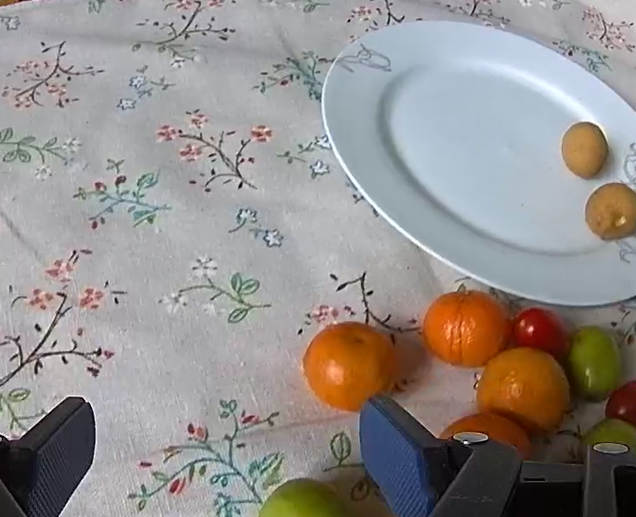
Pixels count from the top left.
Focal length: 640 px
Q: Which of pixel <499, 408> or pixel <210, 164> is the shorter distance from the camera? Tell me briefly.
A: Pixel <499, 408> is closer to the camera.
Q: Pick the nearer of pixel <535, 92> and pixel <173, 325>. Tell me briefly.
A: It looks like pixel <173, 325> is nearer.
Q: i need the depth for pixel <279, 363>
Report lengths in m. Tell me briefly.
A: Somewhere near 0.236 meters.
Q: How much distance separates the camera from pixel <123, 38>, in m? Tell me briefly.
A: Roughly 0.345 meters from the viewpoint.
Q: Range to pixel <15, 331>, in m? Tell me briefly.
A: Looks like 0.223 meters.
Q: Distance of pixel <279, 363> relative to pixel <210, 164>, in m? Tell me briefly.
A: ~0.107 meters
Q: Pixel <15, 331> to pixel <173, 325>, how far, in m? Tell me briefly.
A: It's about 0.061 meters.
